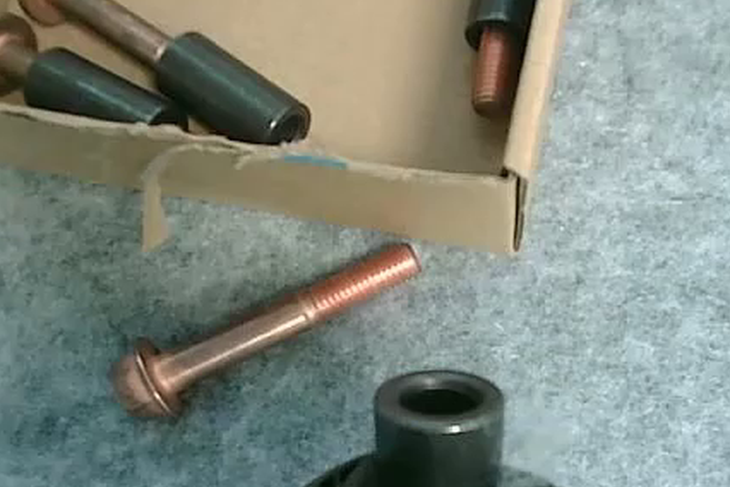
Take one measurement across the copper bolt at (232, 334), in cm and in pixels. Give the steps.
Real size ≈ 6.2 cm
Opposite edges: (121, 399), (356, 262)
Size in pixels = √((356 - 121)² + (399 - 262)²) = 272 px
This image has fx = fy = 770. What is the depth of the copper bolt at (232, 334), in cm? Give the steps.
Distance from the camera = focal length · real size / size in pixels = 770 · 6.2 / 272 = 17.6 cm
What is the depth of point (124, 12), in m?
0.19
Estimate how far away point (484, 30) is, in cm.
18.9
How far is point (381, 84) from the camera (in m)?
0.20
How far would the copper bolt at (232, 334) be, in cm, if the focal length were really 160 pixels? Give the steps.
Distance from the camera = focal length · real size / size in pixels = 160 · 6.2 / 272 = 3.6 cm
